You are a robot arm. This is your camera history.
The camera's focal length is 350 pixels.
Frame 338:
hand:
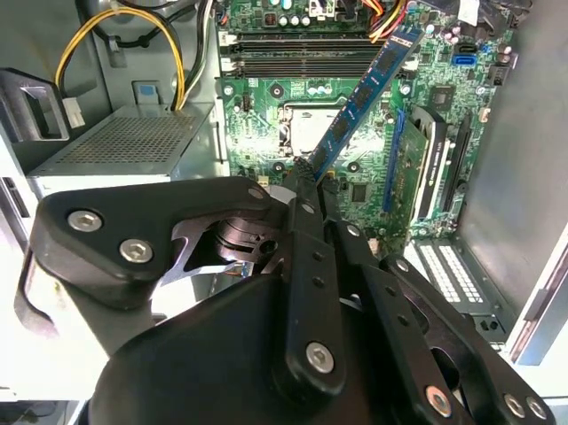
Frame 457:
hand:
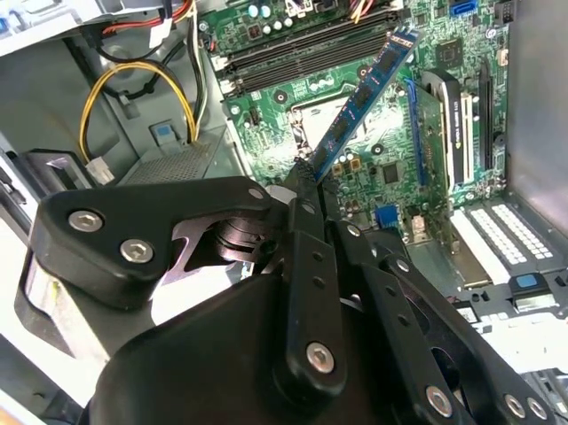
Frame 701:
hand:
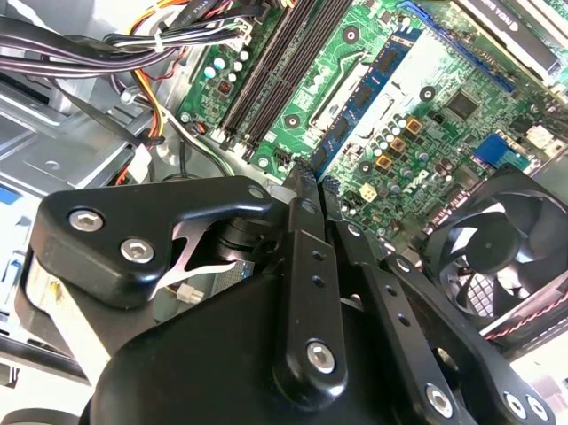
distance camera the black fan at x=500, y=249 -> 21.7 centimeters
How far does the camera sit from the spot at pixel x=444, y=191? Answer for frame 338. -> 36.1 centimeters
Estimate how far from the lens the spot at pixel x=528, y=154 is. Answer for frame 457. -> 30.8 centimeters
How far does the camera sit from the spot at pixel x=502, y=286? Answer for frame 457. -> 27.8 centimeters
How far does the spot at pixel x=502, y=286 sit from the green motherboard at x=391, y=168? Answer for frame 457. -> 14.2 centimeters
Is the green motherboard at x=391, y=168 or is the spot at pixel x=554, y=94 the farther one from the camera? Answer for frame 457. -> The green motherboard at x=391, y=168
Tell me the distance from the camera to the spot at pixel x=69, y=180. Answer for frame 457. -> 20.8 centimeters
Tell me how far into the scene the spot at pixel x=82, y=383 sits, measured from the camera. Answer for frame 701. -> 20.5 centimeters
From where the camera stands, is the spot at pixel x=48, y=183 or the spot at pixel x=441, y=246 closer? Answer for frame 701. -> The spot at pixel x=48, y=183
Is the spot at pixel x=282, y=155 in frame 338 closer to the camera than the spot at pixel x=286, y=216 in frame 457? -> No
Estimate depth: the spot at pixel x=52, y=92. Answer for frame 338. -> 17.7 centimeters
